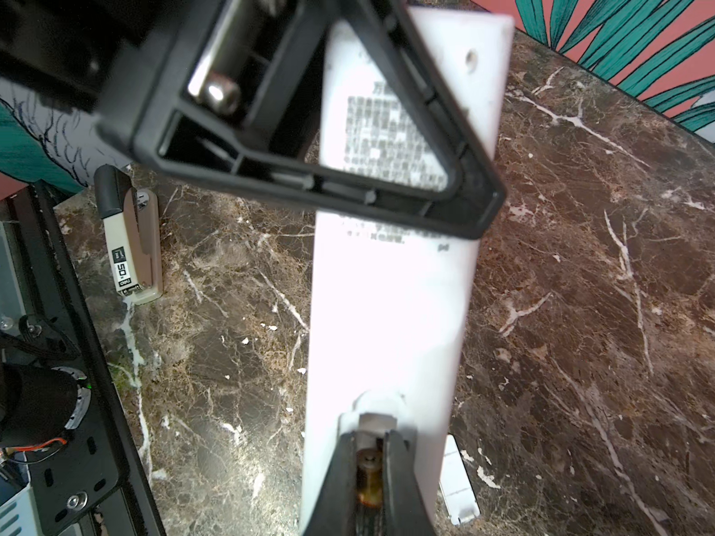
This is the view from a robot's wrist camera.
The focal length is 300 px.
Input: Report the distance the stapler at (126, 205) lies ahead of the fingertips along the gripper's heading.
A) 19.5cm
B) 9.2cm
C) 28.3cm
D) 13.4cm
Output: C) 28.3cm
Input: In the left-right direction, how far is the stapler from the fingers?
A) 27.0cm to the left
B) 27.0cm to the right
Output: A) 27.0cm to the left
